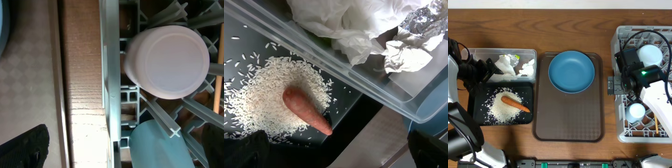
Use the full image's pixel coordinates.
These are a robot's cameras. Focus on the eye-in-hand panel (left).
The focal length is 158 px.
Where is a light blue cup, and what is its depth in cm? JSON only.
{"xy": [161, 144], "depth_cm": 16.7}
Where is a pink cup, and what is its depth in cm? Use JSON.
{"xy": [169, 61], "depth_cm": 11.6}
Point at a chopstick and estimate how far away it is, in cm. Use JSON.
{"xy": [221, 47], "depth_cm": 20.0}
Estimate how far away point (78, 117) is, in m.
0.225
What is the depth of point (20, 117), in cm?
21.3
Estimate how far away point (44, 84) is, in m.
0.208
